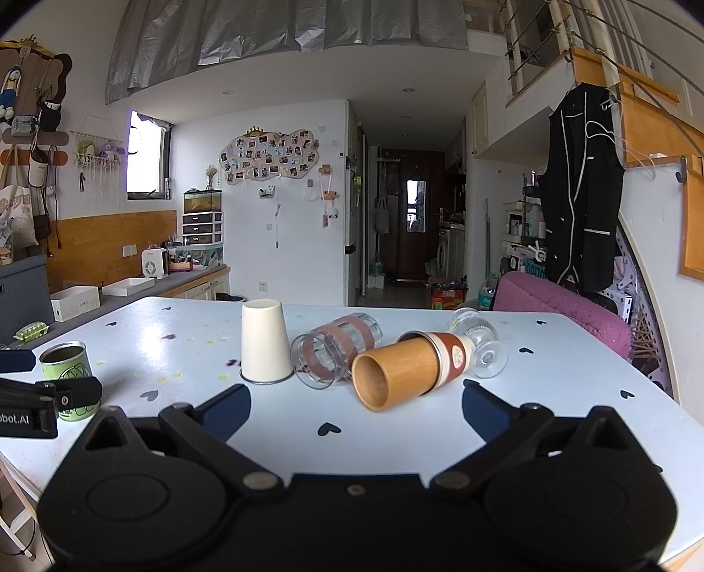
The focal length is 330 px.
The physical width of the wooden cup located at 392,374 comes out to 6.6 cm.
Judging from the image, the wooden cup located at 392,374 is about 10.5 cm long.
